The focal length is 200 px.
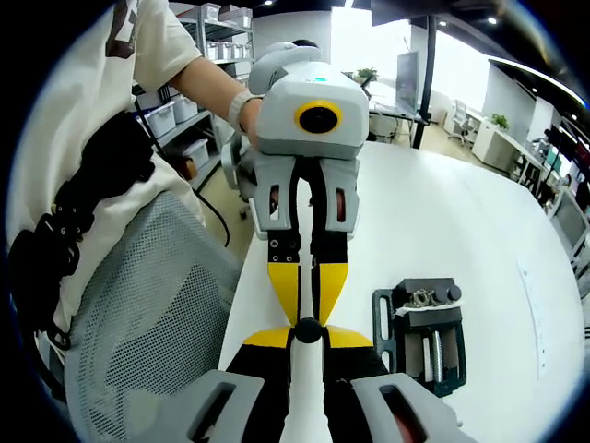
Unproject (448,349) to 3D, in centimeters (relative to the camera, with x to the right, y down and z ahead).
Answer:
(17.5, 13.9, 15.8)

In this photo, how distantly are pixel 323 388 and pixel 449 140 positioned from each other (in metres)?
4.31

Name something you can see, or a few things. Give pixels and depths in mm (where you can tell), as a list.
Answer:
- dark metal vise [424, 337]: 183 mm
- mesh chair [147, 305]

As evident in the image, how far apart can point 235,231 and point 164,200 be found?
4.173 ft

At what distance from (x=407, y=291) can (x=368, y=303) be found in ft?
0.19

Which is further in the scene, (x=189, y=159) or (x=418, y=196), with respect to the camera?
(x=189, y=159)

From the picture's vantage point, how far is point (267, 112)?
0.10m

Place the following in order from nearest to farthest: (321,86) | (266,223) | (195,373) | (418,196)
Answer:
(321,86)
(266,223)
(195,373)
(418,196)

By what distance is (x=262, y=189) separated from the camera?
135 mm

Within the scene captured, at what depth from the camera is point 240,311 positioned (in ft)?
0.77

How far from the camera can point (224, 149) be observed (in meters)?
0.94

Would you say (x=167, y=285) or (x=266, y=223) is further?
(x=167, y=285)

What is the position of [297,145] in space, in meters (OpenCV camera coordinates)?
(-0.005, -0.061, 0.125)

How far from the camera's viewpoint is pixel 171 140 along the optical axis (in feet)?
4.36

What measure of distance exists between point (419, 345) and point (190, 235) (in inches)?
12.13

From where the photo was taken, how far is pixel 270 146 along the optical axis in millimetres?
126

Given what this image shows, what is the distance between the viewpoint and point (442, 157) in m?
0.52

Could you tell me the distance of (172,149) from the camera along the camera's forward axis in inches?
53.74
